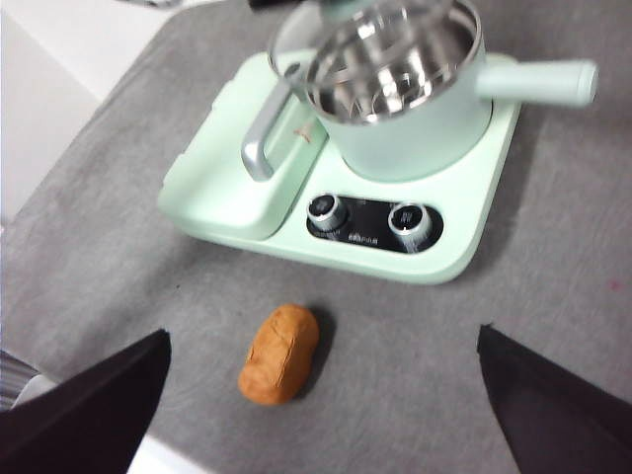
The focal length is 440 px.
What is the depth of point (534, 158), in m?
0.43
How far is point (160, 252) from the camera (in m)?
0.59
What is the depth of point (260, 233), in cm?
44.1
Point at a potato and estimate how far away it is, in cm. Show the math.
Position in the image: (277, 367)
Edge pixels: (263, 404), (299, 306)
Apparent span = √((299 - 263)² + (404 - 306)²) = 104 px
Actual span ≈ 8.9 cm
Depth = focal length × actual span / apparent span = 440 × 8.9 / 104 = 37.7 cm
